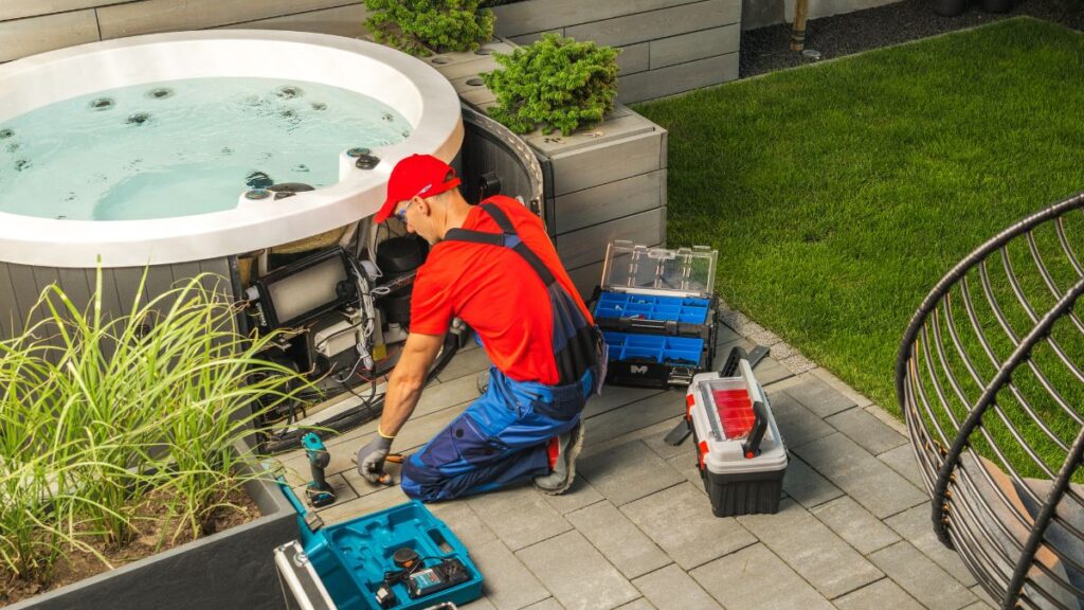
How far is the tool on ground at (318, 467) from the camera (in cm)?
381.1
